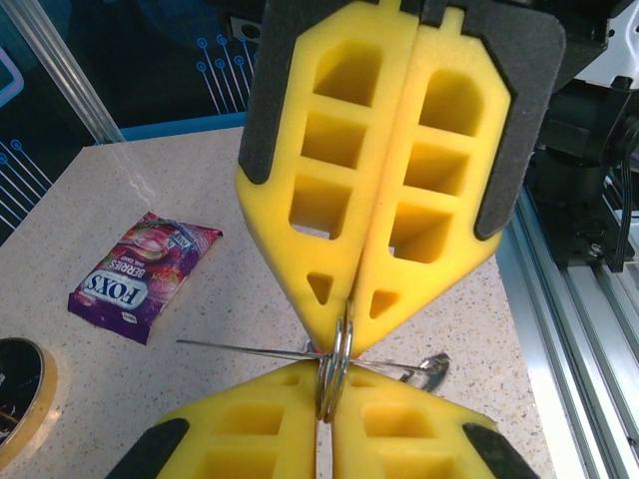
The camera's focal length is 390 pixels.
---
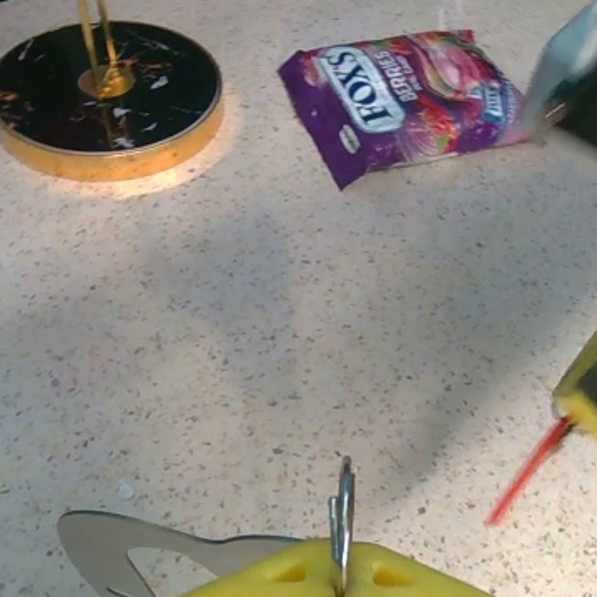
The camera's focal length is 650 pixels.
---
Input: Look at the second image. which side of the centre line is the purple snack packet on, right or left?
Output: Right
